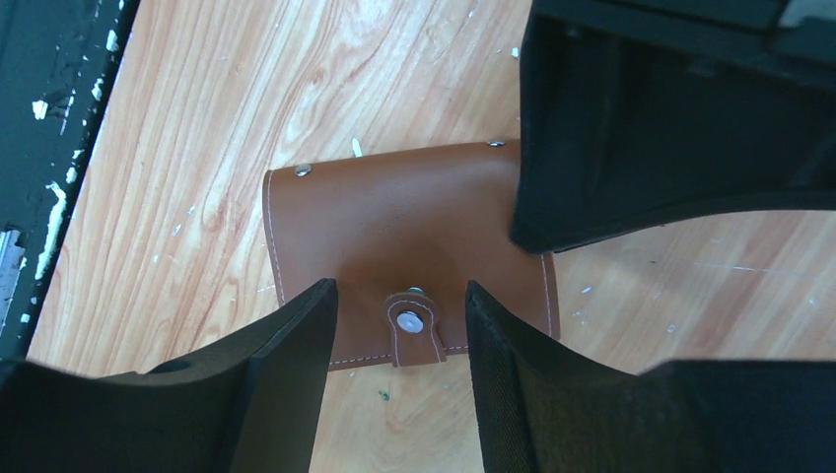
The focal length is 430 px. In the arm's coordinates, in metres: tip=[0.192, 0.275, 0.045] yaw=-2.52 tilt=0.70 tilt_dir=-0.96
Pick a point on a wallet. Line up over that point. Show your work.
Wallet: pixel (394, 211)
Where the gripper would land: (397, 284)
Offset right in the image ≈ -0.001 m
Offset up in the image ≈ 0.026 m
Image right, in the arm's axes = (cos(yaw), sin(yaw)) = (cos(-2.52), sin(-2.52)) = (-0.813, -0.582)
Image up, in the arm's axes = (-sin(yaw), cos(yaw)) = (0.582, -0.813)
Move = offset right × image right + offset up × image up = -0.001 × (-0.813, -0.582) + 0.026 × (0.582, -0.813) = (0.016, -0.021) m
Goal = tip + move = (0.192, 0.275) + (0.016, -0.021) = (0.208, 0.254) m
Distance to move = √(0.016² + (-0.021)²) = 0.026 m
Lined up before moving (within 0.02 m)? 0.026 ≥ 0.02, so no
